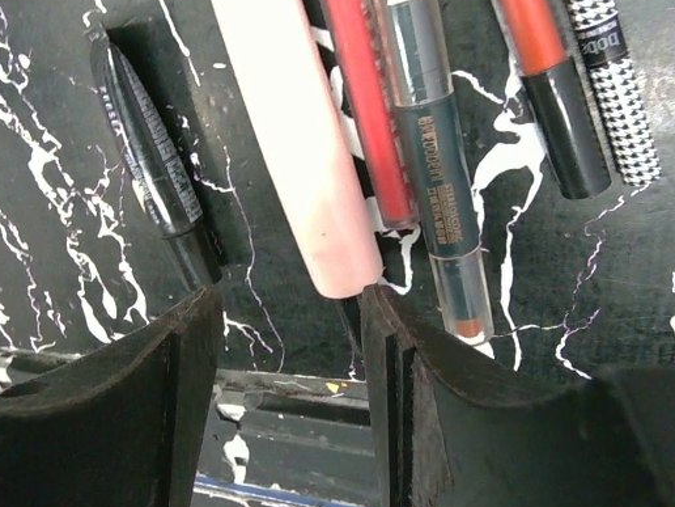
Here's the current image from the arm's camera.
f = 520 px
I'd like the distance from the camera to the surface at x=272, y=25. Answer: 13.4 centimetres.
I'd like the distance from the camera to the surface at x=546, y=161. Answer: 15.4 centimetres.
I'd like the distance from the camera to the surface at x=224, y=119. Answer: 17.3 centimetres.
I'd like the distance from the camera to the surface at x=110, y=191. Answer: 20.3 centimetres.
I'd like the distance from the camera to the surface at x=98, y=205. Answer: 20.8 centimetres.
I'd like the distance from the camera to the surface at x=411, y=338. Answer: 9.9 centimetres.
